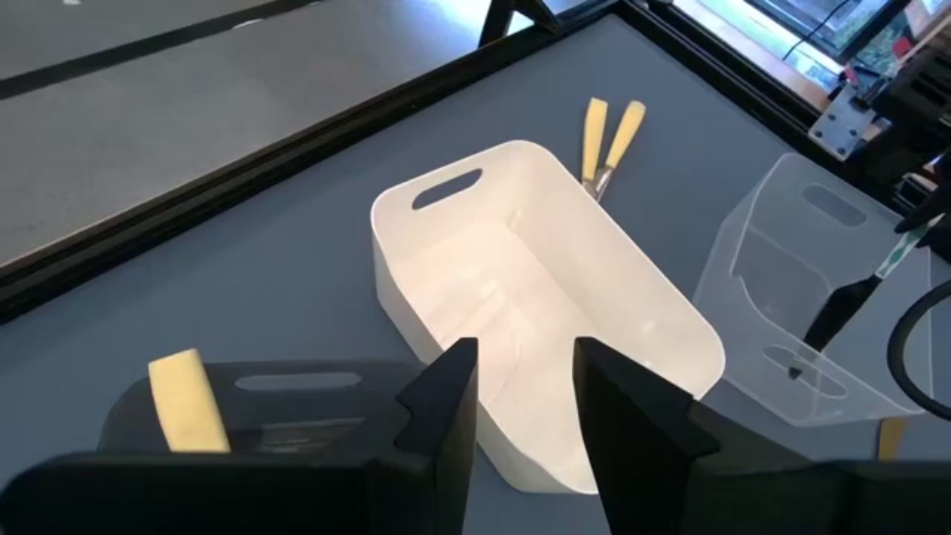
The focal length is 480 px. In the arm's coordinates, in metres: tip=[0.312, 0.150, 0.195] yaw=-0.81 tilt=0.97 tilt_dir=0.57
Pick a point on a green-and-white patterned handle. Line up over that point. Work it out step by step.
Green-and-white patterned handle: at (913, 237)
Spot straight below the gripper: (404, 497)
Error right in the image ≈ 0.335 m
Error up in the image ≈ 0.167 m
Image right, in the arm's axes = (cos(yaw), sin(yaw)) = (cos(-0.81), sin(-0.81)) = (0.689, -0.724)
Image up, in the arm's axes = (-sin(yaw), cos(yaw)) = (0.724, 0.689)
Move = error right × image right + error up × image up = 0.335 × (0.689, -0.724) + 0.167 × (0.724, 0.689) = (0.352, -0.127) m
Target = tip + move = (0.312, 0.150) + (0.352, -0.127) = (0.664, 0.023) m
Distance to move = √(0.352² + (-0.127)²) = 0.374 m
Already lined up (within 0.02 m)? 0.374 ≥ 0.02, so no
